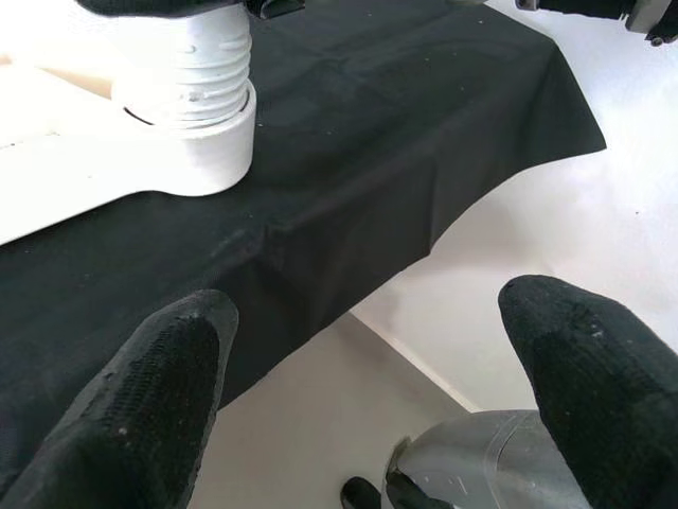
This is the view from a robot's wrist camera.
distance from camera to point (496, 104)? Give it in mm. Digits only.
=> 334
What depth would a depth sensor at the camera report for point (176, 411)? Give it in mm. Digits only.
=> 68
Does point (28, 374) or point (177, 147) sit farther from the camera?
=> point (177, 147)
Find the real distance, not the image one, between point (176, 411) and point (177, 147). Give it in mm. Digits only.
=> 149
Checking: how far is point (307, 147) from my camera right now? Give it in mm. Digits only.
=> 249
